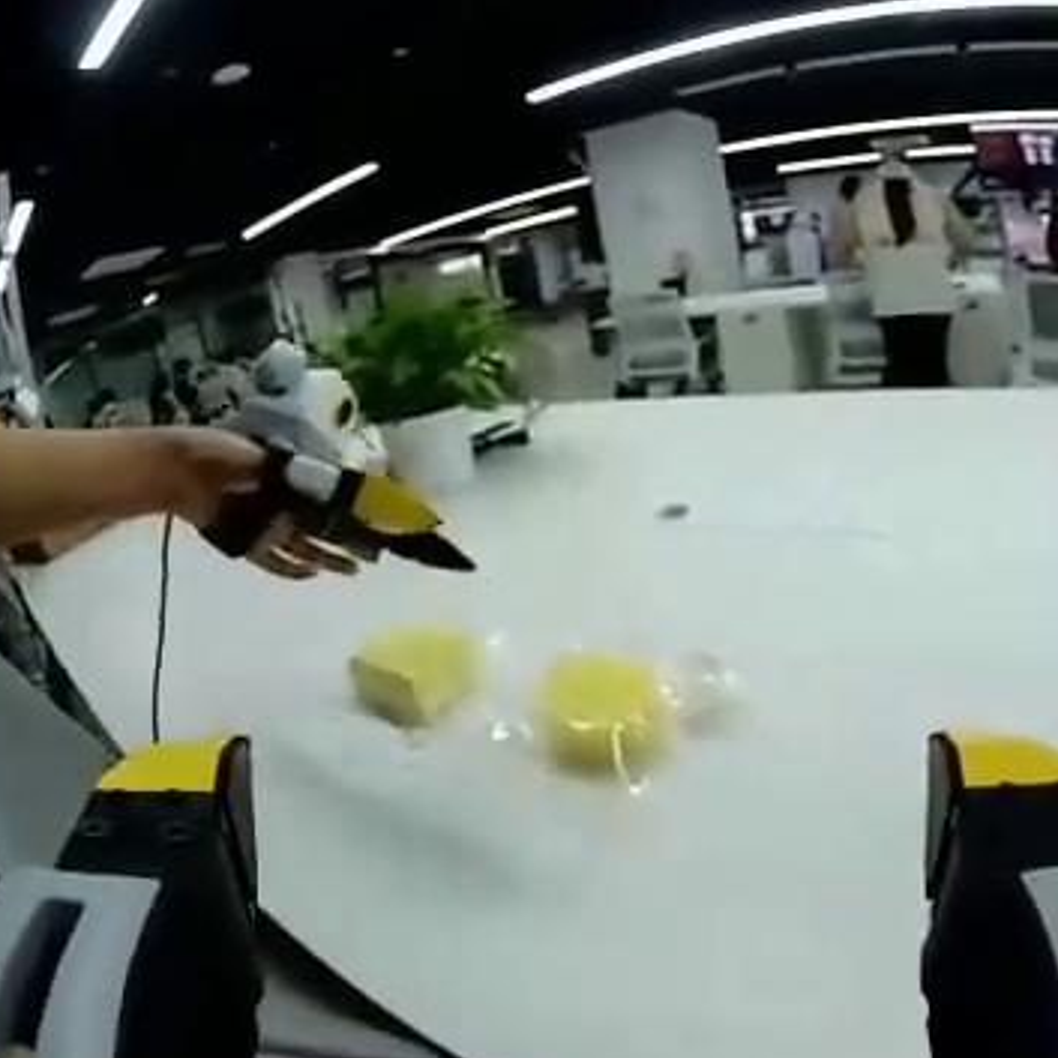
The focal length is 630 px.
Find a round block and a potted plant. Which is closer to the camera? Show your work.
Round block: at (603, 711), depth ~ 36.8 cm
Potted plant: at (427, 358), depth ~ 92.3 cm
Comparison: 36.8 < 92.3
Closer: round block
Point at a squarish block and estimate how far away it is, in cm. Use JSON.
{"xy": [418, 672], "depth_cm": 44.0}
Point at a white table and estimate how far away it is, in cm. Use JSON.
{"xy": [1032, 630], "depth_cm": 37.6}
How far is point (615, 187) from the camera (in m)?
5.358
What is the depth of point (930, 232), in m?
2.277
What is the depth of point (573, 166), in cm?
535.0
